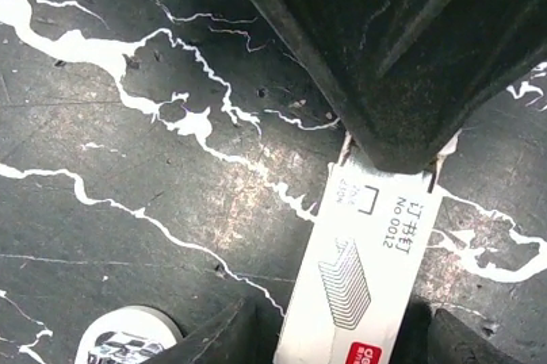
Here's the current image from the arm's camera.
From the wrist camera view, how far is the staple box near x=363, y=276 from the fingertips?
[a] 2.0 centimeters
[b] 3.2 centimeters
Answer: [a] 2.0 centimeters
